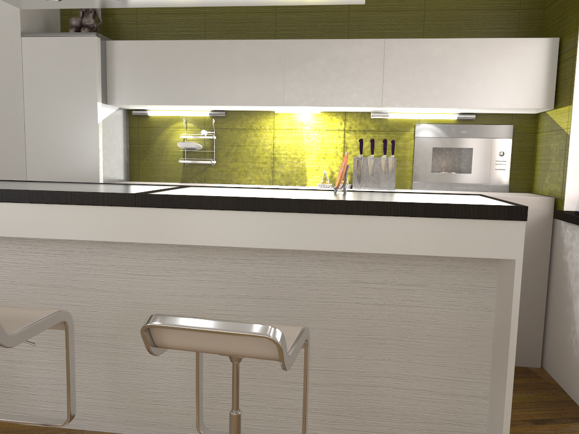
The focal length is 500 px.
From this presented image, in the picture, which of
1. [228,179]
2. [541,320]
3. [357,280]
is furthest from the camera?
[228,179]

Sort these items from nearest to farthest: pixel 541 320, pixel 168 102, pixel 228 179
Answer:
pixel 541 320 < pixel 168 102 < pixel 228 179

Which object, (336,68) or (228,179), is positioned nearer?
(336,68)

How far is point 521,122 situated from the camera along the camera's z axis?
137 inches

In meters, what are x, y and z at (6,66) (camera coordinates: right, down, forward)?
(-1.92, -1.02, 3.40)

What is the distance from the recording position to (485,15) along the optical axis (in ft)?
11.2

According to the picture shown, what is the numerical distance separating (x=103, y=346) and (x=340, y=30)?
260cm

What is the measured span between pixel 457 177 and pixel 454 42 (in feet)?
3.04

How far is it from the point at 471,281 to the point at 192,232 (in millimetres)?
1144

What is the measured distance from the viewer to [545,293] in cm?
313

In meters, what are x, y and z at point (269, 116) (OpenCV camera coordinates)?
(-0.14, -0.74, 3.68)

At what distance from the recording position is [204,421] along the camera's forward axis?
7.44 ft

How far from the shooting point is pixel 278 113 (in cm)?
367

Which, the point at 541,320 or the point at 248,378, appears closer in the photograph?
the point at 248,378

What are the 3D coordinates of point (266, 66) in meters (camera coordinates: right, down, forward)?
(-0.15, -1.00, 3.32)

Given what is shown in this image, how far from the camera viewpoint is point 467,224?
6.00 ft

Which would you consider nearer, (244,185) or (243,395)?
(243,395)

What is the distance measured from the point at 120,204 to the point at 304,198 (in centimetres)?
73

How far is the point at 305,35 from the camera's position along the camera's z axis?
359cm

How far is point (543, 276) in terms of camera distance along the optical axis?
3121 mm

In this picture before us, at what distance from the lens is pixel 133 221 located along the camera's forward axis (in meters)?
1.99

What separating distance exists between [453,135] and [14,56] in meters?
3.06

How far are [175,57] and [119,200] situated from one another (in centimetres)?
174
